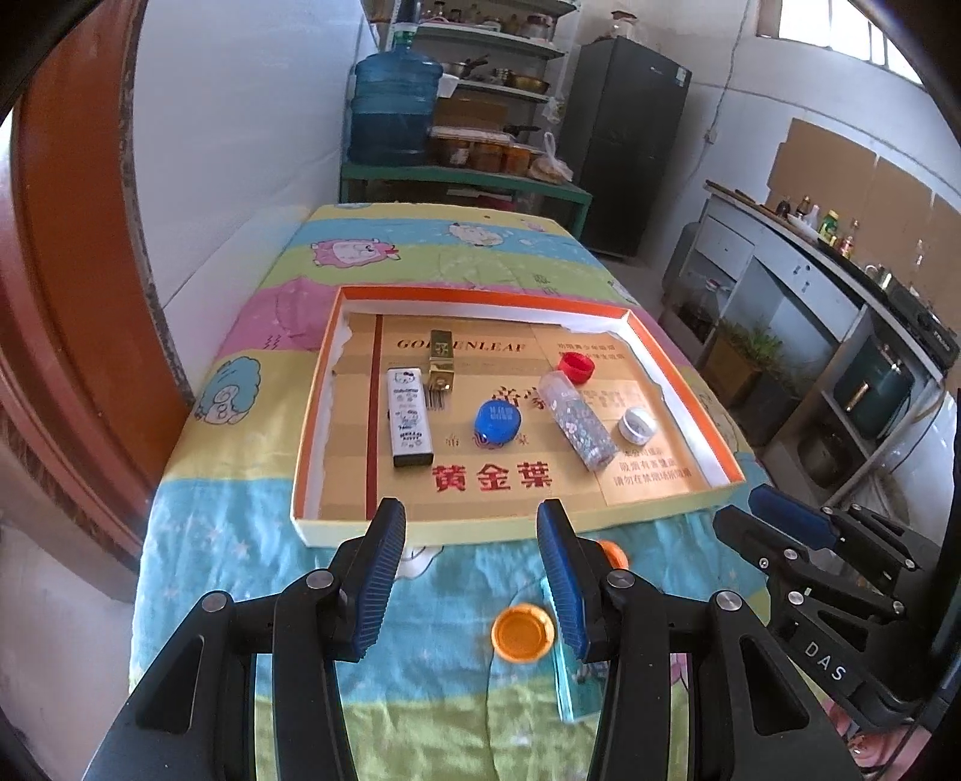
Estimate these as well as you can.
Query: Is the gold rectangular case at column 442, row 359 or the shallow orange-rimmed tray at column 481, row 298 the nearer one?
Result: gold rectangular case
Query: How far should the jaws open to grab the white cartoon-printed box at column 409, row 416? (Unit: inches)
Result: 1.0
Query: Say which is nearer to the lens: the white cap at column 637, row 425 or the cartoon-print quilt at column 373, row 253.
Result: white cap
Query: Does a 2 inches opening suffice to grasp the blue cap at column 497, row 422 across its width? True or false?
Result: true
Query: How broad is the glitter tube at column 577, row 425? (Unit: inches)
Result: 1.1
